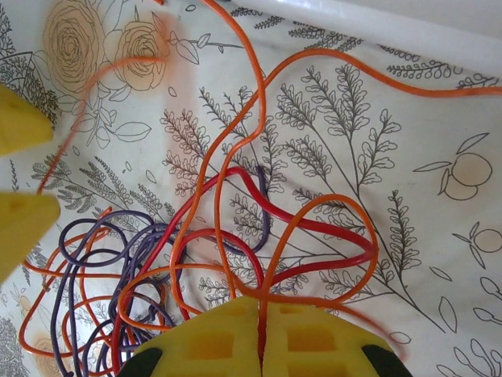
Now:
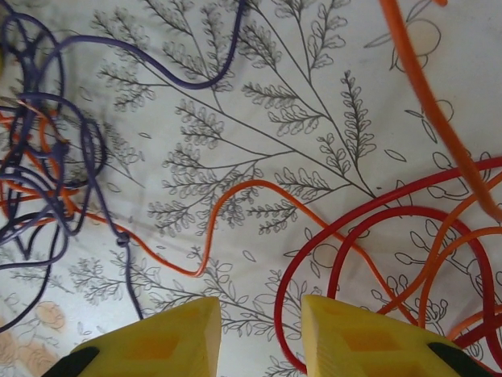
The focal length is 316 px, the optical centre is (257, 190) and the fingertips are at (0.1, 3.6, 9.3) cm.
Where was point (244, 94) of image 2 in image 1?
[294, 198]
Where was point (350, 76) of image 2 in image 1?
[398, 195]
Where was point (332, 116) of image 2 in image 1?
[378, 229]
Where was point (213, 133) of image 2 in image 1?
[263, 227]
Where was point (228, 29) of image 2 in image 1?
[282, 139]
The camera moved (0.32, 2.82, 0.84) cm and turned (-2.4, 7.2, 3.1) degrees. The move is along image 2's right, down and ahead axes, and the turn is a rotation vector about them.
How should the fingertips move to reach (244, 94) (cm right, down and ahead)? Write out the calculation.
Match in image 1: (294, 198)
Lens distortion: small
Without the rotation = (294, 198) rotated by (2.4, -7.2, -3.1) degrees = (254, 184)
Parallax in y = 184 − 94 = 90 px
Pixels from centre = 184 − 190 = -6 px
Depth = (focal length × move down − pixels from centre × move ahead) ÷ parallax = (316 × 2.82 − (-6) × 0.84) ÷ 90 = (891.12 − (-5.04)) ÷ 90 = 896.16 ÷ 90 = 10.0 cm
Right of the camera = (x − centre x) × depth ÷ focal length = (244 − 257) × 10.0 ÷ 316 = -0.4 cm
Down from the camera = (y − centre y) × depth ÷ focal length = (94 − 190) × 10.0 ÷ 316 = -3.0 cm
From the fingertips = (right, down, depth) − fingertips = (-0.4, -3.0, 10.0) − (0.1, 3.6, 9.3) = (-0.5, -6.6, 0.7) cm
Is that point where the fingertips would close? no
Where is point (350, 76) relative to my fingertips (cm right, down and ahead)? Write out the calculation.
Match in image 1: (398, 195)
Lens distortion: small
Without the rotation = (398, 195) rotated by (2.4, -7.2, -3.1) degrees = (352, 176)
Parallax in y = 176 − 76 = 100 px
Pixels from centre = 176 − 190 = -14 px
Depth = (focal length × move down − pixels from centre × move ahead) ÷ parallax = (316 × 2.82 − (-14) × 0.84) ÷ 100 = (891.12 − (-11.76)) ÷ 100 = 902.88 ÷ 100 = 9.0 cm
Right of the camera = (x − centre x) × depth ÷ focal length = (350 − 257) × 9.0 ÷ 316 = 2.6 cm
Down from the camera = (y − centre y) × depth ÷ focal length = (76 − 190) × 9.0 ÷ 316 = -3.2 cm
From the fingertips = (right, down, depth) − fingertips = (2.6, -3.2, 9.0) − (0.1, 3.6, 9.3) = (2.5, -6.8, -0.3) cm
Is that point where the fingertips would close? no
